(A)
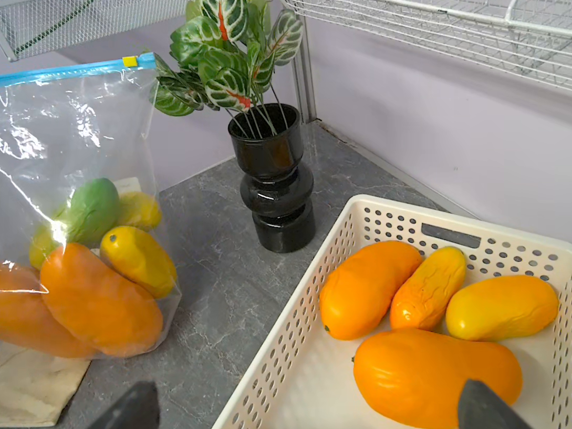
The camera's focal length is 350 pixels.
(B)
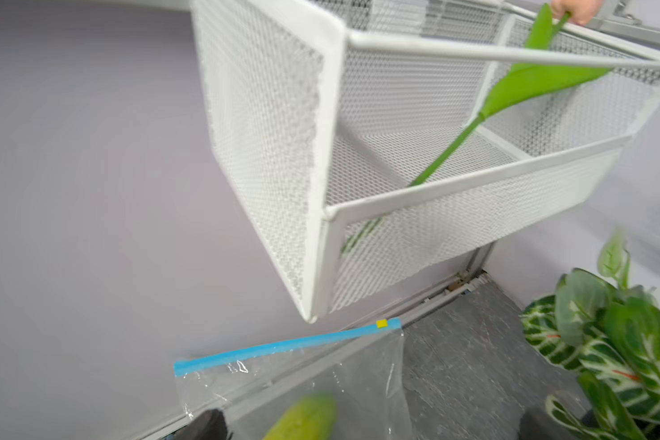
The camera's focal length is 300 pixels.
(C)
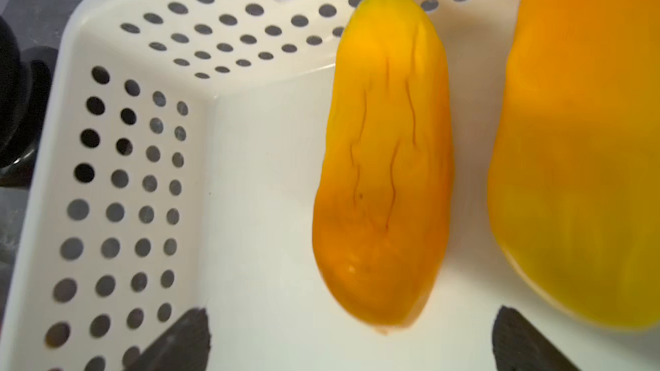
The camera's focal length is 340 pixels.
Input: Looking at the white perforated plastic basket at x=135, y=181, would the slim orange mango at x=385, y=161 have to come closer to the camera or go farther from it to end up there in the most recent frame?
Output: Farther.
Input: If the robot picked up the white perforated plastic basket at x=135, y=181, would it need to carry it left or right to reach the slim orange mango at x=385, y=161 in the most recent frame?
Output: Right.
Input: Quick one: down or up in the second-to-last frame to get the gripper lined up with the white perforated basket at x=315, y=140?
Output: Up.
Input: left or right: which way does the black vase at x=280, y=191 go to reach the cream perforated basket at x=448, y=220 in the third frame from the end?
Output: Right.
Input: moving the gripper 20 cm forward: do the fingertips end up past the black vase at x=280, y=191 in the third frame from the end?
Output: No.
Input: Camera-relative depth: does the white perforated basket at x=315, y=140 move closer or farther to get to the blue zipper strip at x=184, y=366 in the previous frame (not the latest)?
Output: Farther.
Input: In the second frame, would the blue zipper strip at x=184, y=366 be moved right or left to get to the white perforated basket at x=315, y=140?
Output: Right.
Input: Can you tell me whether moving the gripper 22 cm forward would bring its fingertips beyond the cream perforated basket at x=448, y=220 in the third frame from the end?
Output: No.
